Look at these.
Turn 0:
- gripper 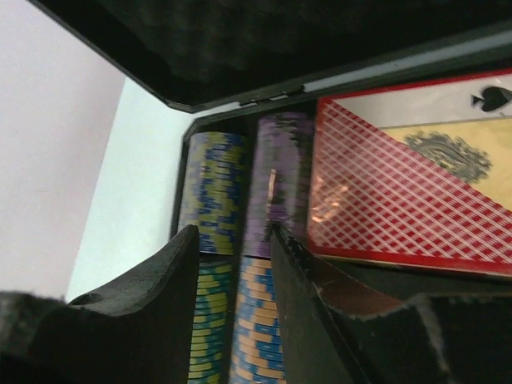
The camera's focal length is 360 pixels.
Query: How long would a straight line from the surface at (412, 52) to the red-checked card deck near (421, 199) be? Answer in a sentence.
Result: The direct distance between the surface at (412, 52) and the red-checked card deck near (421, 199) works out to 2.4 inches.
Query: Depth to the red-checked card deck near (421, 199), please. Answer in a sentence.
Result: The estimated depth of the red-checked card deck near (421, 199) from the camera is 4.9 inches.
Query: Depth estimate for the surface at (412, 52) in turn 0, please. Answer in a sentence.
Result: The surface at (412, 52) in turn 0 sits 5.7 inches from the camera.
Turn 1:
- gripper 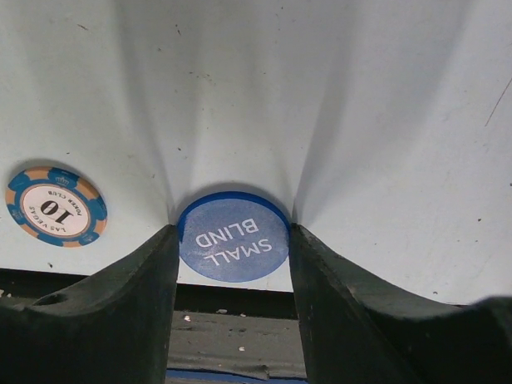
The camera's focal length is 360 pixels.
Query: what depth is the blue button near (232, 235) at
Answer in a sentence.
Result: From where the picture was taken, the blue button near (232, 235) is about 5.7 inches away.
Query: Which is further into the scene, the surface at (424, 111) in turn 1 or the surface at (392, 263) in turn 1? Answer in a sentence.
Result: Comparing how far the surface at (424, 111) in turn 1 and the surface at (392, 263) in turn 1 are from the camera, the farther is the surface at (392, 263) in turn 1.
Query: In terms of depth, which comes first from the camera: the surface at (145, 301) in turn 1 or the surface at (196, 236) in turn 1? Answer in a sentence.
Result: Between the surface at (145, 301) in turn 1 and the surface at (196, 236) in turn 1, the one more in the foreground is the surface at (145, 301) in turn 1.
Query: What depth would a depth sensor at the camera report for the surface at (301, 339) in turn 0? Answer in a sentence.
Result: The camera is separated from the surface at (301, 339) in turn 0 by 3.3 inches.
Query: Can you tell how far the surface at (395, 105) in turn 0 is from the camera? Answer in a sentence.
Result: The scene depth at the surface at (395, 105) in turn 0 is 5.3 inches.
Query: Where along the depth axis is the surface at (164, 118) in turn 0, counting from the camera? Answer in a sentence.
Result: In camera coordinates, the surface at (164, 118) in turn 0 has a depth of 13.7 inches.
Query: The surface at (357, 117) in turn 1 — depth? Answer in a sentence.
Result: The surface at (357, 117) in turn 1 sits 4.8 inches from the camera.
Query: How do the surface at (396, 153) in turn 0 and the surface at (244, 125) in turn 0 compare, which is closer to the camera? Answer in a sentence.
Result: Out of the surface at (396, 153) in turn 0 and the surface at (244, 125) in turn 0, closest to the camera is the surface at (396, 153) in turn 0.
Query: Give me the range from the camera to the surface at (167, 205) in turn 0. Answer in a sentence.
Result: Measured from the camera, the surface at (167, 205) in turn 0 is 12.6 inches away.
